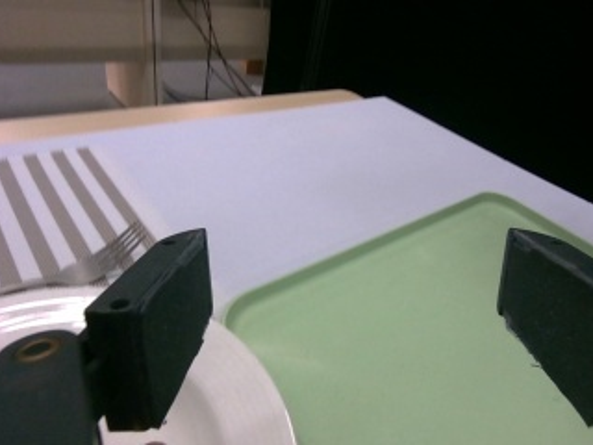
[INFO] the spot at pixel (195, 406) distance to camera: 204 mm
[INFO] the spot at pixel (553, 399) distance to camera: 257 mm
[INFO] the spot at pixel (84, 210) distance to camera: 347 mm
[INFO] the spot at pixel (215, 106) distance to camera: 615 mm
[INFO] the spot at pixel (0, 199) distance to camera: 341 mm
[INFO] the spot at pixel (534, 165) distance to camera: 968 mm
